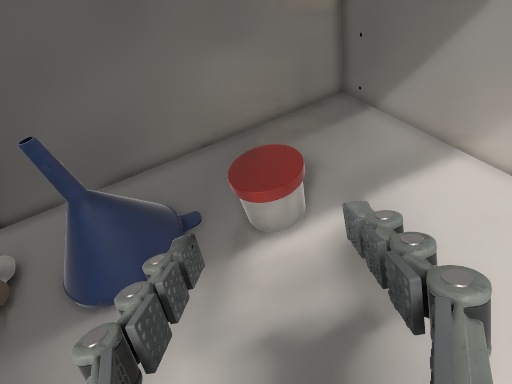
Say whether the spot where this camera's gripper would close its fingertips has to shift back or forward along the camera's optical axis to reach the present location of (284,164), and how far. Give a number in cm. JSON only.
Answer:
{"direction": "forward", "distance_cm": 6.6}

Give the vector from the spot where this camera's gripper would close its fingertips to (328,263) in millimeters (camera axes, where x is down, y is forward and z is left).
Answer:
(24, 54, -46)

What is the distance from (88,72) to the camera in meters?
0.282

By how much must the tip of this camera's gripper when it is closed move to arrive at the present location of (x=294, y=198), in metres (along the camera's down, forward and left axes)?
(-0.024, 0.067, -0.023)

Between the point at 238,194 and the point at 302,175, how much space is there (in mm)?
52

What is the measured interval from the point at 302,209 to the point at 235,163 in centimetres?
7.0

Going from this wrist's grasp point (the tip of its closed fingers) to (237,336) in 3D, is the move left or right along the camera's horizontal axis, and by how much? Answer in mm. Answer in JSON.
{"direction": "left", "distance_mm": 20}

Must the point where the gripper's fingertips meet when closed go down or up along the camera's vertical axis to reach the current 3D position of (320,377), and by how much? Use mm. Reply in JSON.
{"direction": "down", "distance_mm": 74}

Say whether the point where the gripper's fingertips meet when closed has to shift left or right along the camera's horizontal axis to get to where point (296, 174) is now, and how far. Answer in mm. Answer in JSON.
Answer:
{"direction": "right", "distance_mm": 22}

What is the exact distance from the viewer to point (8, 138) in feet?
0.957

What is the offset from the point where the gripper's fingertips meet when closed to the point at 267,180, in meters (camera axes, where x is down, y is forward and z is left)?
(-0.038, 0.057, -0.001)

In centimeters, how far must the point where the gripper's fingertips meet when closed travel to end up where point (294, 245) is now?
7.8

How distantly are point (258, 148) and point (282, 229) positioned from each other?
0.074 metres

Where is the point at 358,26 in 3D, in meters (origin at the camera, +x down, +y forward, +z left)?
(-0.194, 0.315, -0.120)

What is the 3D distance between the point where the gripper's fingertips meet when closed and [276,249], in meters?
0.077

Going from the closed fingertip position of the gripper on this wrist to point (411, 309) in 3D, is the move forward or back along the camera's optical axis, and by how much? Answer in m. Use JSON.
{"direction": "back", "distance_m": 0.061}

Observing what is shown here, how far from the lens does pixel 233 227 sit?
250 millimetres

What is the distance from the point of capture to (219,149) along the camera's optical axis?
360mm

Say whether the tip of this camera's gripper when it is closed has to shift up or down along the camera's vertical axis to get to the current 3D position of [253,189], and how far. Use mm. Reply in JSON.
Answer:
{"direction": "up", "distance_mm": 31}

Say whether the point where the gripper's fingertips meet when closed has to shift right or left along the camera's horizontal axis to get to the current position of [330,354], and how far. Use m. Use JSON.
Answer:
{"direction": "right", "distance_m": 0.036}
